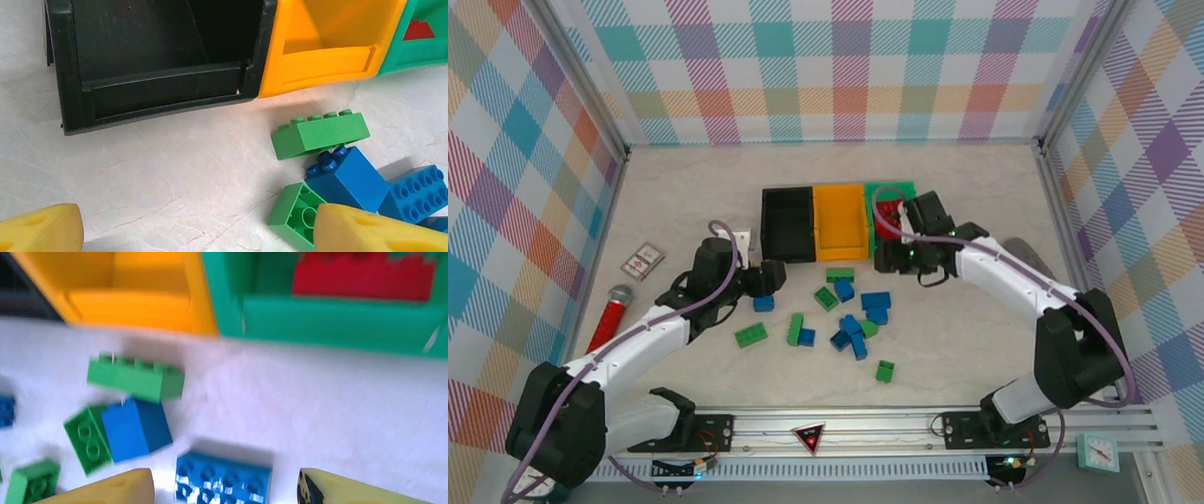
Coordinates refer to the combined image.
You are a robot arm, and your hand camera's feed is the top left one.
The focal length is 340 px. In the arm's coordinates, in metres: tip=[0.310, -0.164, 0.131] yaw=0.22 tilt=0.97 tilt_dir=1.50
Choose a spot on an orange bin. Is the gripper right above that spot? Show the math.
Orange bin: pixel (321, 66)
Going straight down, the gripper lands at: (120, 242)
Gap right in the picture ≈ 0.123 m
Gap up in the picture ≈ 0.114 m
Picture right, in the arm's axes = (cos(yaw), sin(yaw)) = (cos(0.22), sin(0.22)) = (0.976, 0.218)
Picture up, in the arm's axes = (-sin(yaw), cos(yaw)) = (-0.218, 0.976)
Move = gap right × picture right + gap up × picture up = 0.123 × (0.976, 0.218) + 0.114 × (-0.218, 0.976) = (0.095, 0.138) m
Goal = tip + move = (0.310, -0.164) + (0.095, 0.138) = (0.405, -0.026) m
Length of the move = √(0.095² + 0.138²) = 0.168 m
Lined up (within 0.02 m)? 0.168 ≥ 0.02, so no
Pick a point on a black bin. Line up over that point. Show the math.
Black bin: pixel (159, 91)
Going straight down, the gripper lands at: (120, 242)
Gap right in the picture ≈ 0.006 m
Gap up in the picture ≈ 0.074 m
Picture right, in the arm's axes = (cos(yaw), sin(yaw)) = (cos(0.22), sin(0.22)) = (0.976, 0.218)
Picture up, in the arm's axes = (-sin(yaw), cos(yaw)) = (-0.218, 0.976)
Move = gap right × picture right + gap up × picture up = 0.006 × (0.976, 0.218) + 0.074 × (-0.218, 0.976) = (-0.010, 0.074) m
Goal = tip + move = (0.310, -0.164) + (-0.010, 0.074) = (0.300, -0.090) m
Length of the move = √((-0.010)² + 0.074²) = 0.075 m
Lined up to begin with (within 0.02 m)? 0.075 ≥ 0.02, so no
